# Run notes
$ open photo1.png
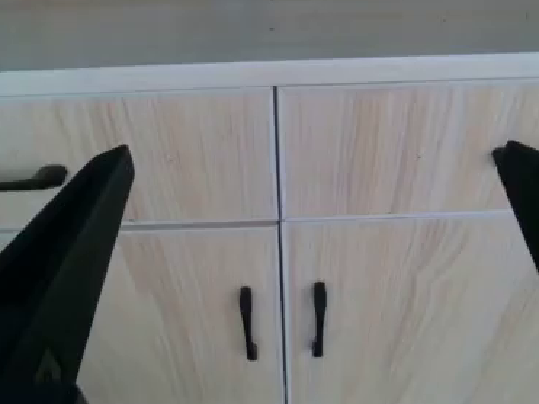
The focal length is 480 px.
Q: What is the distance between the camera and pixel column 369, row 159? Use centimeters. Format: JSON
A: {"estimate_cm": 37.1}
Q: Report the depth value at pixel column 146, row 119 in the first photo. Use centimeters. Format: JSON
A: {"estimate_cm": 33.2}
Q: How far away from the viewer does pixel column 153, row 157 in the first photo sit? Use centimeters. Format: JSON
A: {"estimate_cm": 35.8}
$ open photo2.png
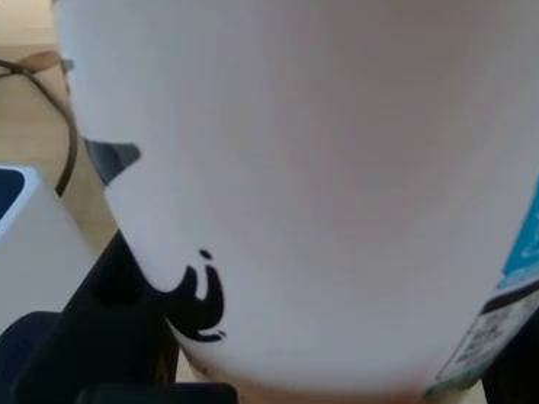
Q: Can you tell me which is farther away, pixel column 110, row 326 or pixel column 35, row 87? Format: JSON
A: {"estimate": "pixel column 35, row 87"}
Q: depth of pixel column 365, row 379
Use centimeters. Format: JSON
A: {"estimate_cm": 7.0}
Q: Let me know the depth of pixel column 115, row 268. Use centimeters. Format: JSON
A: {"estimate_cm": 9.2}
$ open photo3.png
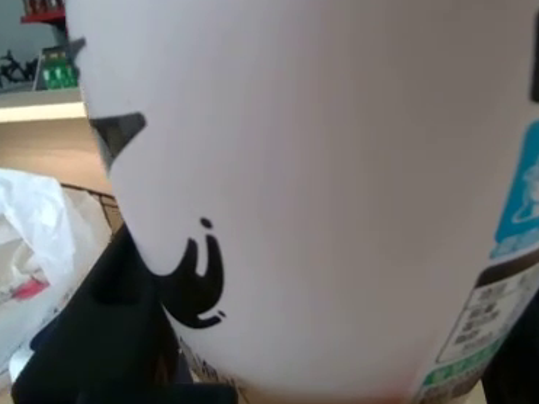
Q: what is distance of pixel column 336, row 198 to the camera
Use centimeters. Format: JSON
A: {"estimate_cm": 5.2}
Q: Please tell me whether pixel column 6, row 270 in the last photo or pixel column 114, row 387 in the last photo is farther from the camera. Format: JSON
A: {"estimate": "pixel column 6, row 270 in the last photo"}
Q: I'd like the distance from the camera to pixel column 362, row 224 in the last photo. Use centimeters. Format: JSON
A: {"estimate_cm": 5.4}
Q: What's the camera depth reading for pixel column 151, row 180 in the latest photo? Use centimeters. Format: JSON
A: {"estimate_cm": 6.1}
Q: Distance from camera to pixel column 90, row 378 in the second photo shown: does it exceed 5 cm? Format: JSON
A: {"estimate": true}
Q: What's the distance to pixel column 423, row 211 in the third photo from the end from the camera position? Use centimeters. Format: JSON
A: {"estimate_cm": 41.9}
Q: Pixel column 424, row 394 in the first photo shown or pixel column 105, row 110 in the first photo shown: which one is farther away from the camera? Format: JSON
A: {"estimate": "pixel column 424, row 394 in the first photo shown"}
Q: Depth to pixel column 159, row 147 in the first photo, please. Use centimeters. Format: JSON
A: {"estimate_cm": 35.1}
